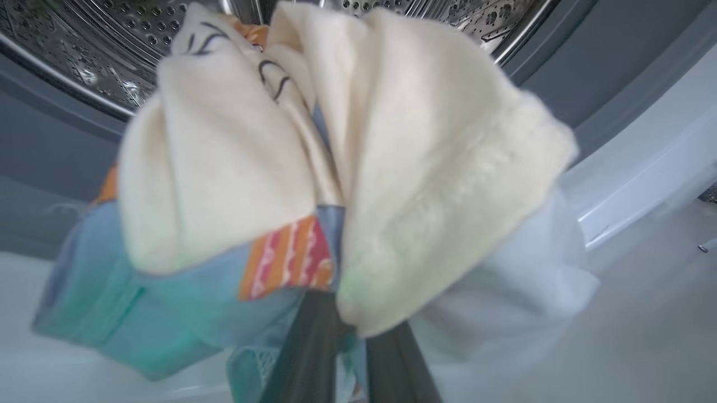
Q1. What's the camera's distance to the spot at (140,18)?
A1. 32.5 cm

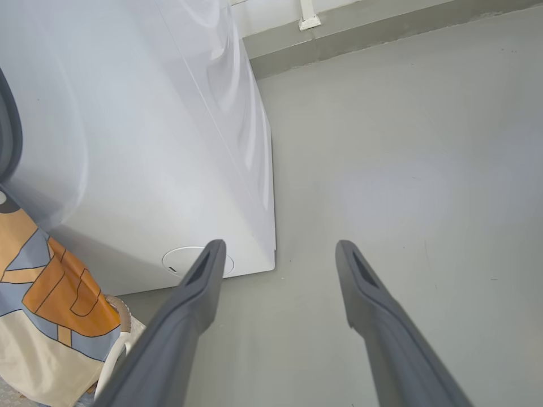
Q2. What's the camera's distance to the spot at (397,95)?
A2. 61.6 cm

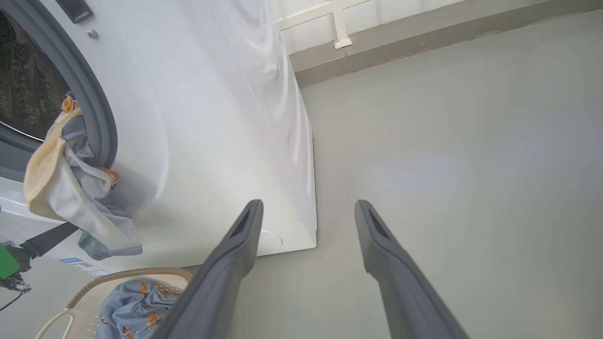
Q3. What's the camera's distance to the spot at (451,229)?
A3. 37.8 cm

